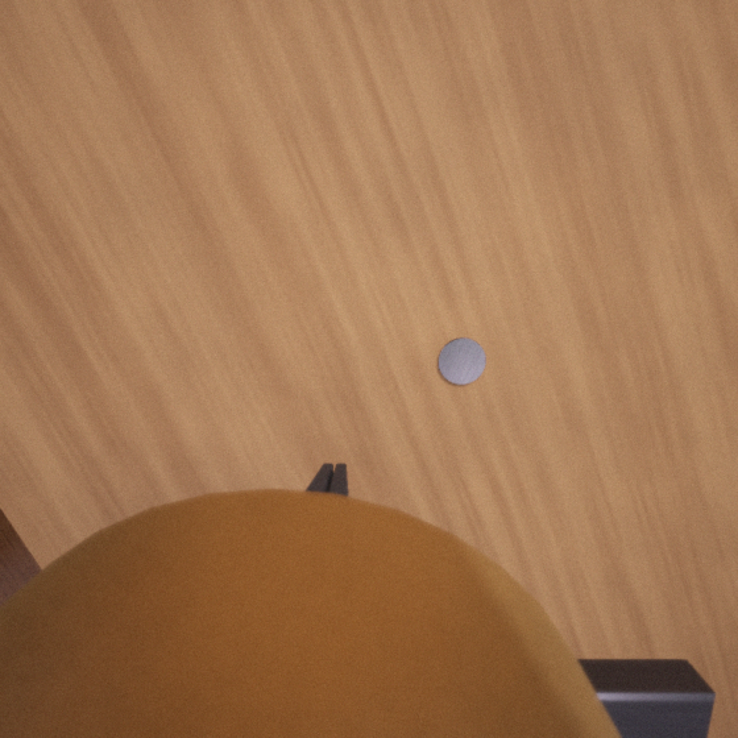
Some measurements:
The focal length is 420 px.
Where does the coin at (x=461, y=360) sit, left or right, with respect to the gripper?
Right

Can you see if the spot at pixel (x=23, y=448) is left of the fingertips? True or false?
True

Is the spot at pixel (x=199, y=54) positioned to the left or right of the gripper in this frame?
Left

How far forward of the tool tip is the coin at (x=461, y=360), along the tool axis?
3.9 centimeters

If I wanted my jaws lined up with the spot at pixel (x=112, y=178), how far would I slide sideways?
Left by 8.7 centimeters

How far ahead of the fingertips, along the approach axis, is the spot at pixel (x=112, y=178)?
4.1 centimeters

